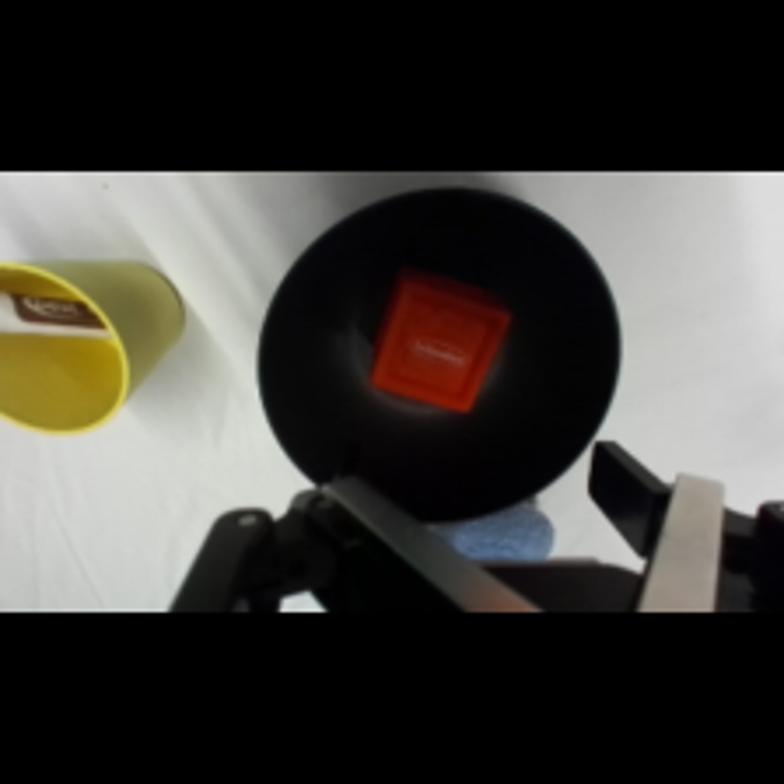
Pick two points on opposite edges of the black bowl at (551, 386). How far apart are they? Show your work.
Actual size ≈ 16.9 cm
Edge pixels: (277, 292), (607, 409)
Size in pixels = √((607 − 277)² + (409 − 292)²) = 350 px
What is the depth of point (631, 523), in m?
0.127
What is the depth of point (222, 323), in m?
0.261
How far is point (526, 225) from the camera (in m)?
0.187
